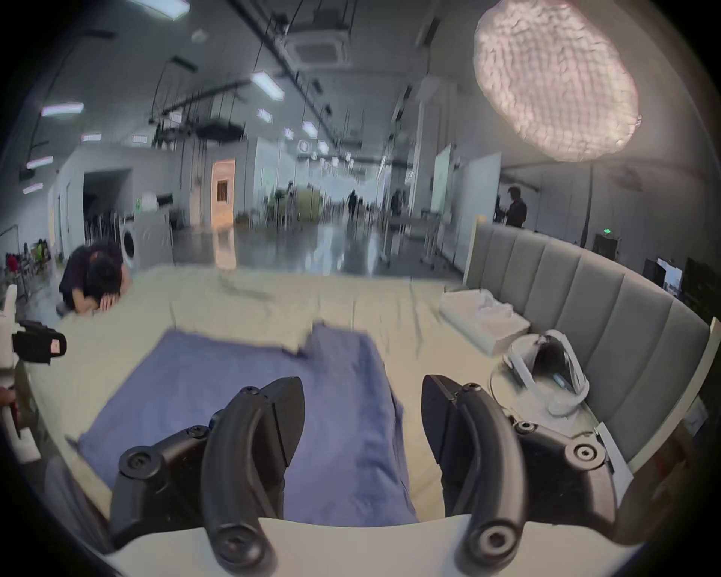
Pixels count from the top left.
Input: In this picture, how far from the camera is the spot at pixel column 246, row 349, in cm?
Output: That's 48.5 centimeters.
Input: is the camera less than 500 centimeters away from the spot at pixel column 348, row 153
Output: No
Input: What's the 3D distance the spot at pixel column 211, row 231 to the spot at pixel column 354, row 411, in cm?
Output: The distance is about 677.1 centimeters.
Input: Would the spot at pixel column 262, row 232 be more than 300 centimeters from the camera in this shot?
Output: Yes
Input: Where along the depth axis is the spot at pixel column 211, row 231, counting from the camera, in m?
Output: About 5.178 meters.
